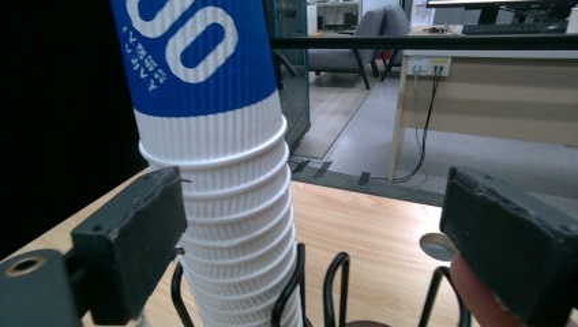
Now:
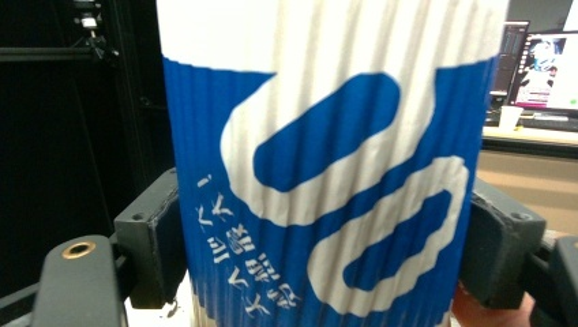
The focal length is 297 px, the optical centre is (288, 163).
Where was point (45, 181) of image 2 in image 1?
[95, 112]
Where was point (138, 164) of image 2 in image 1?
hidden
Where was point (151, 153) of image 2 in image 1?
hidden
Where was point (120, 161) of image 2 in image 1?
hidden
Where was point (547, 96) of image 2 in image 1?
out of view
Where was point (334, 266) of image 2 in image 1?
moved
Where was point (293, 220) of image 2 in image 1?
moved
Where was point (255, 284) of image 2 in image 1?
moved
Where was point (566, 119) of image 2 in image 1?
out of view
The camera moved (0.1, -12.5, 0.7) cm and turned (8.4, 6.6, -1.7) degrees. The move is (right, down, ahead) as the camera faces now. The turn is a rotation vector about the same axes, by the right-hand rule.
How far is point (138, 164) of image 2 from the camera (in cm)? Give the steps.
Match in image 1: hidden, so can't triangulate
Depth by eye ≈ 133.9 cm
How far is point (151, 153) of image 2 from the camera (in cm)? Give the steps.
Match in image 1: hidden, so can't triangulate
Depth by eye ≈ 138.3 cm
